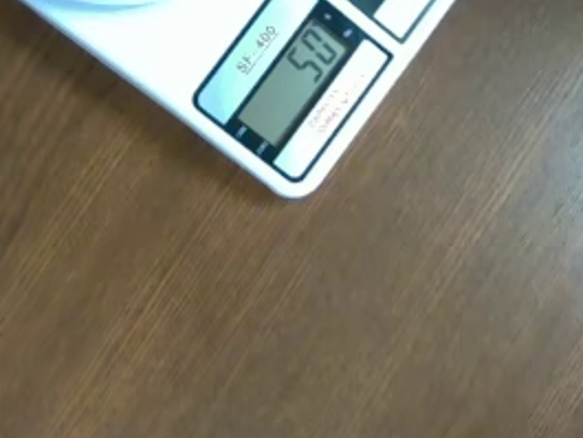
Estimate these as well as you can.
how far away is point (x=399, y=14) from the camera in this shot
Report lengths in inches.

Maybe 12 inches.

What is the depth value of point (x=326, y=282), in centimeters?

Its depth is about 31 centimeters.

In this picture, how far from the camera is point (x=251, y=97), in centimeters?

It's roughly 29 centimeters from the lens.

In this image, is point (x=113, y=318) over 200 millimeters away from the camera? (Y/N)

Y.

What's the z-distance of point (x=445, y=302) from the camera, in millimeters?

It's about 313 millimeters away.

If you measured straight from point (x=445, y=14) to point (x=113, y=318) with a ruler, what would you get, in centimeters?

Just about 20 centimeters.

